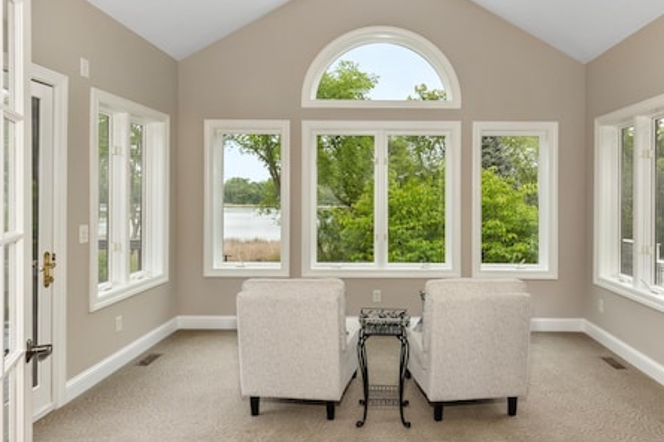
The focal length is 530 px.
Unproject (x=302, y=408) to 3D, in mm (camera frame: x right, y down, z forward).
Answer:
(-176, 1178, 3437)

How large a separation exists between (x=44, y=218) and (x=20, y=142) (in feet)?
7.14

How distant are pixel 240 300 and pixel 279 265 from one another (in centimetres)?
231

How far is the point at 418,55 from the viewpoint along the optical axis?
521 centimetres

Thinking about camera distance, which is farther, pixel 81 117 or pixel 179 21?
pixel 179 21

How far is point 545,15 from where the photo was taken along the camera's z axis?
4.41 meters

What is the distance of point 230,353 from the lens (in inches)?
185

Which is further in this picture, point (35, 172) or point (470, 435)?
point (35, 172)

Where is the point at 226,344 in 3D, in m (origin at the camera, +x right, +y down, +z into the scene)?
(-0.94, 1.10, 4.96)

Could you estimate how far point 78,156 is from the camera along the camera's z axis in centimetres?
377

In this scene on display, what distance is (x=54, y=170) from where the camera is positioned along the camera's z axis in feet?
11.6

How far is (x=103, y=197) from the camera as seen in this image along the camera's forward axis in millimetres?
4335

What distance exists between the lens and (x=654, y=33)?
3.65 metres

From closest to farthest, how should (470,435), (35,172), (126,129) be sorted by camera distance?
(470,435)
(35,172)
(126,129)

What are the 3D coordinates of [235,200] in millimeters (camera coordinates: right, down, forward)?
(-977, -215, 5525)

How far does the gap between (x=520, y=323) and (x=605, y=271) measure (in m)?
2.29

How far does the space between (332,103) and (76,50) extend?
231cm

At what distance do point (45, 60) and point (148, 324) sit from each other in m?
2.43

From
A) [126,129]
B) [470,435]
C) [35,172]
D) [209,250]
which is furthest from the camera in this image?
[209,250]

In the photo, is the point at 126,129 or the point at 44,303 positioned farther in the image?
the point at 126,129

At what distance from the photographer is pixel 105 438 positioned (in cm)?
316

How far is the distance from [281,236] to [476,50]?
2.71 meters

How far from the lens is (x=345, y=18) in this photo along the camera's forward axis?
517 centimetres
